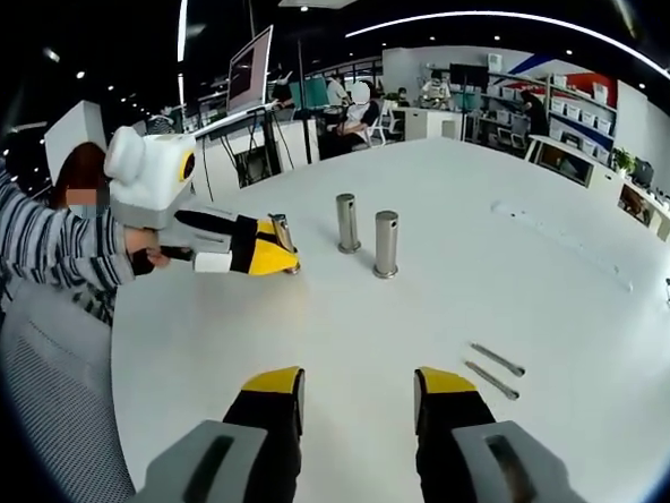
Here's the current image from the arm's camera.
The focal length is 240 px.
Question: In this image, which is closer: the spot at (386, 284) or the spot at (489, 137)? Reply in plain English.
Answer: In the depth comparison of the spot at (386, 284) and the spot at (489, 137), the closer one is the spot at (386, 284).

Question: Need depth of the spot at (243, 337) from the camera. In metres, please. Reply in plain English.
Answer: The camera depth at the spot at (243, 337) is 0.19 metres.

Question: How long would a straight line from the spot at (541, 252) to the spot at (381, 228) be? In metres, please. Reply in plain English.
Answer: The estimated distance from the spot at (381, 228) to the spot at (541, 252) is 0.24 metres.

Question: is the spot at (381, 228) further away than 0.1 metres from cam
Answer: Yes

Question: Give the depth of the spot at (293, 164) relative to the camera. In metres, please. Reply in plain English.
Answer: Relative to the camera, the spot at (293, 164) sits at a depth of 2.00 metres.

Question: Estimate depth: the spot at (541, 252). In metres, please. Reply in plain English.
Answer: The camera is separated from the spot at (541, 252) by 0.23 metres.

